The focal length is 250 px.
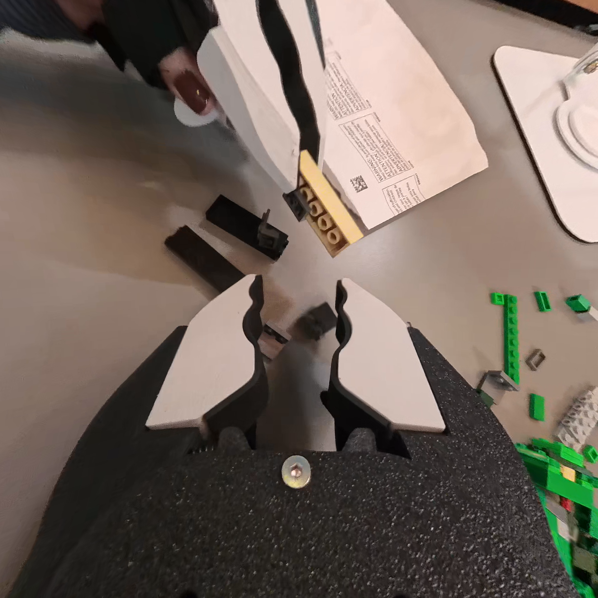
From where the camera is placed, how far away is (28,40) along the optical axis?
0.513 feet

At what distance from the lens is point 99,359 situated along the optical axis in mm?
125

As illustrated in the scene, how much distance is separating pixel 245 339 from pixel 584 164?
368 millimetres

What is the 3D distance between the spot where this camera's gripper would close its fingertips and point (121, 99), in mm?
165

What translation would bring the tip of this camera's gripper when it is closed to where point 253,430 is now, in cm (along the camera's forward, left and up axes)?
(-1.2, 2.4, -7.8)

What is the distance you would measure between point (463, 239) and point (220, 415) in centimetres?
21.1

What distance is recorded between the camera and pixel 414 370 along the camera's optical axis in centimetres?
7.6

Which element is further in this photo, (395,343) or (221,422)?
(395,343)

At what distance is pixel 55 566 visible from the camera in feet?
0.135

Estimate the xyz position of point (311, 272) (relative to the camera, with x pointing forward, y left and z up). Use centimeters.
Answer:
(16.1, -0.8, 1.7)

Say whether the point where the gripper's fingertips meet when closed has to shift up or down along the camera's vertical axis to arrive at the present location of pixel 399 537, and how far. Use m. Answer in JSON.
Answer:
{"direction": "down", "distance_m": 0.049}

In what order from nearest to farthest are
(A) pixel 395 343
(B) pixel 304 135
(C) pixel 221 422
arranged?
1. (C) pixel 221 422
2. (A) pixel 395 343
3. (B) pixel 304 135

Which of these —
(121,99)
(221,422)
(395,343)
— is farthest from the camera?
(121,99)

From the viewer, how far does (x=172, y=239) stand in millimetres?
141

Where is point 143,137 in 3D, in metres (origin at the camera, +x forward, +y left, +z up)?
(0.158, 0.098, 0.101)

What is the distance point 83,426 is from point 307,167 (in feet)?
0.518

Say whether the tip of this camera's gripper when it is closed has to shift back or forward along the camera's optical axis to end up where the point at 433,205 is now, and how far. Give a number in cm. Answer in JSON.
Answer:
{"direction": "forward", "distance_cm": 5.3}

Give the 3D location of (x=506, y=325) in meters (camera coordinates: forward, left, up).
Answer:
(0.181, -0.150, -0.019)

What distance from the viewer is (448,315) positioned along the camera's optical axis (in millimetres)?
175

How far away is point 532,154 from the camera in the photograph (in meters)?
0.238

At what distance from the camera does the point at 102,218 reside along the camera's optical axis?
141 millimetres

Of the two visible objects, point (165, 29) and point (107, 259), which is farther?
point (107, 259)

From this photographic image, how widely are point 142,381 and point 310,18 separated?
17.1cm

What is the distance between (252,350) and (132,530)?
0.047m

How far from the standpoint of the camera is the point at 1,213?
5.15 inches

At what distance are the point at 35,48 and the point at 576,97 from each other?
0.475 m

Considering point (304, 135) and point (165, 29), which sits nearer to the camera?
point (165, 29)
